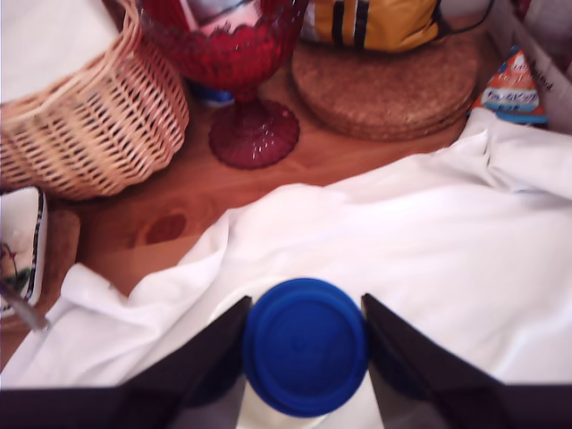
[request] Depth to the surface at (77, 133), please. Report lengths in inches.
[reply] The surface at (77, 133) sits 12.2 inches from the camera.
[request] Does the surface at (460, 161) appear closer to the camera than the cup at (306, 349) in this picture? Yes or no?
[reply] No
[request] Is the surface at (340, 187) farther from the camera than the surface at (374, 78), or is it the other way around?
[reply] Looking at the surface at (340, 187) and the surface at (374, 78), the one further back is the surface at (374, 78).
